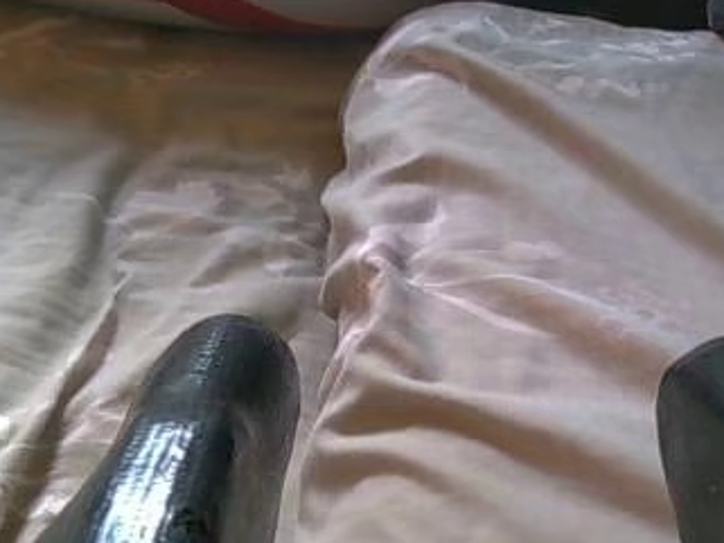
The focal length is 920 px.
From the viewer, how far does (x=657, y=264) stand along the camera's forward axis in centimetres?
41.1

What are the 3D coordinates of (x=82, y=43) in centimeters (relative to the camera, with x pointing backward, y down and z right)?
(-68.1, -16.4, -20.1)

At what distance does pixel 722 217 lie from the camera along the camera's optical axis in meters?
0.437

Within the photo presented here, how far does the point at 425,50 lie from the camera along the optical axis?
0.548m

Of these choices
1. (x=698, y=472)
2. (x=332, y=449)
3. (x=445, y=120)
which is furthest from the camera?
(x=445, y=120)

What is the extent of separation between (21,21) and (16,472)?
0.398 meters

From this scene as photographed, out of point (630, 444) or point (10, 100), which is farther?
point (10, 100)

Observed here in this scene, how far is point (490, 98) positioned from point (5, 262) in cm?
28.8

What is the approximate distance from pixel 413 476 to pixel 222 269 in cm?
24.5

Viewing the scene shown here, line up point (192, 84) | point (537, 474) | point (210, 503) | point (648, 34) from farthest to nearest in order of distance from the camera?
point (192, 84) → point (648, 34) → point (537, 474) → point (210, 503)

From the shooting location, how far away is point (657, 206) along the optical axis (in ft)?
1.452

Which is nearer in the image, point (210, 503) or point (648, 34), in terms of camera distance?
point (210, 503)

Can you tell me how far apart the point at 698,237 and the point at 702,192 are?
0.043 metres

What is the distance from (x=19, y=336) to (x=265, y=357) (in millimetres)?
418

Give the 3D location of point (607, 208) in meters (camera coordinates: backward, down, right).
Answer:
(-0.444, -0.031, 0.122)

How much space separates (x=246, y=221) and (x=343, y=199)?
0.380 ft

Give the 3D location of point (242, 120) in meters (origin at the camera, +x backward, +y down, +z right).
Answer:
(-0.641, -0.103, -0.081)

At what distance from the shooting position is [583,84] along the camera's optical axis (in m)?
0.531

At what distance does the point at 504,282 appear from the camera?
0.394 meters

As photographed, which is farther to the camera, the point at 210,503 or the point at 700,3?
the point at 700,3

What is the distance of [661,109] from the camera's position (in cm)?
51.5

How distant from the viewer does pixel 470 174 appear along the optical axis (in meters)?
0.458

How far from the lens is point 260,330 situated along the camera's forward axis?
101 millimetres
